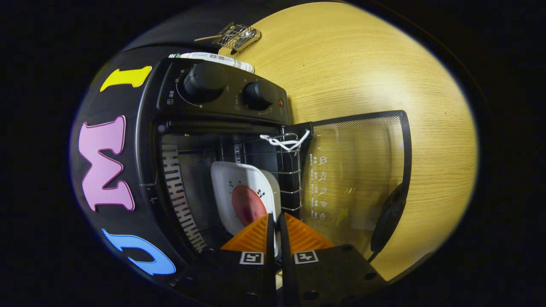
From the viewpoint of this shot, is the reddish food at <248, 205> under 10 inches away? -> Yep
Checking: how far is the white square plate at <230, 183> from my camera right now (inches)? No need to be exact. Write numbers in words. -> Eight inches
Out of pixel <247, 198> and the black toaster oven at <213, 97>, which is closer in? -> The black toaster oven at <213, 97>
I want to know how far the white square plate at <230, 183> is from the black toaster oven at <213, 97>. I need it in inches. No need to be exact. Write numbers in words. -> Six inches
